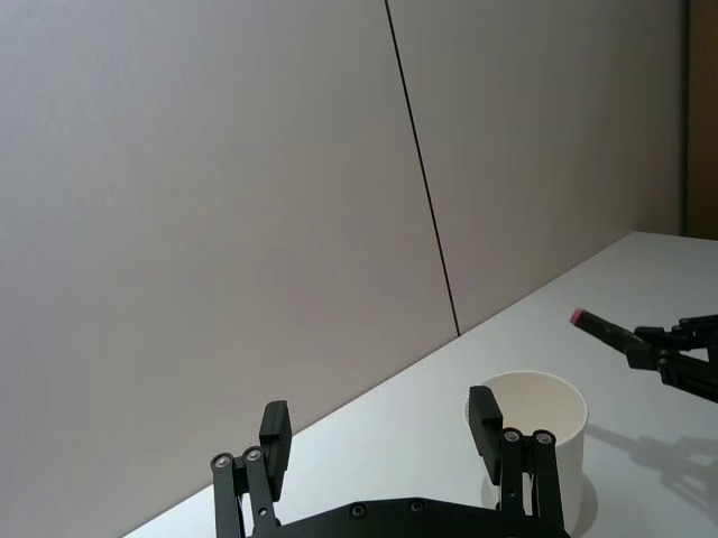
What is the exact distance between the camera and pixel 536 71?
0.621 meters

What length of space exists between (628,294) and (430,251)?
303 mm

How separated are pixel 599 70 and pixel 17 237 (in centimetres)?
77.6

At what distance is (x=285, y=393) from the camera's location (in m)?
0.523

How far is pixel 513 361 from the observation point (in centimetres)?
56.1

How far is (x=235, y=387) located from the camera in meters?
0.490

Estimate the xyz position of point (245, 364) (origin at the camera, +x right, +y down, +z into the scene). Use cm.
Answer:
(-12.8, 11.4, 49.1)

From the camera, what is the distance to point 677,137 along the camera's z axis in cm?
79.8

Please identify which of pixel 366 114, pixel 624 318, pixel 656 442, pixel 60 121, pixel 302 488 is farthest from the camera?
pixel 624 318

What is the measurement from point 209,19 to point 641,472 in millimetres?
561

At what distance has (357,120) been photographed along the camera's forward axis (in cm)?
50.7

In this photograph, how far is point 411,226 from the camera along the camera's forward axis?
1.873 ft

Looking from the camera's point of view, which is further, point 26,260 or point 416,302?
point 416,302

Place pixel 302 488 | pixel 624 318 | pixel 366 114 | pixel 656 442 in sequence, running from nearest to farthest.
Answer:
pixel 656 442
pixel 302 488
pixel 366 114
pixel 624 318

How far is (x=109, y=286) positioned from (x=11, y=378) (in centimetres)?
10.9

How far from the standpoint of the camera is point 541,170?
0.665 m

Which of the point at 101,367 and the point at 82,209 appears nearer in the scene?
the point at 82,209

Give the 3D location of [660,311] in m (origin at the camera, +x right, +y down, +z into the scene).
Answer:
(0.397, 0.064, 0.580)

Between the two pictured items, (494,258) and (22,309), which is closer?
(22,309)

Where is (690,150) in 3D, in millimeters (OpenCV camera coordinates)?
(585, -199, 776)

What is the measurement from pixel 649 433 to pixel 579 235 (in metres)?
0.397

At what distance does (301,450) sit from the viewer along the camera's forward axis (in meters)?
0.508

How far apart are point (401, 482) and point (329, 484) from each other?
76mm
